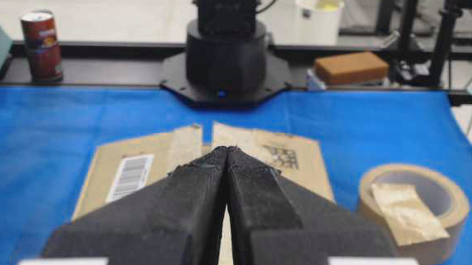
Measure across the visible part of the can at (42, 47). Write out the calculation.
Real size: about 5.1 cm
Endpoints: (26, 50), (59, 45)
Apparent size = sqrt((59 - 26)^2 + (50 - 45)^2) = 33 px
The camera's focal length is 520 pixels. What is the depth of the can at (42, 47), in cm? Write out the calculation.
Distance = focal length * real size / apparent size = 520 * 5.1 / 33 = 80.4 cm
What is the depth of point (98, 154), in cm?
46.1
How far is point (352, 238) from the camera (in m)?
0.07
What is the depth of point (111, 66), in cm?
86.1
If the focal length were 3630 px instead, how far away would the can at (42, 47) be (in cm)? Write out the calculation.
Distance = focal length * real size / apparent size = 3630 * 5.1 / 33 = 561.0 cm
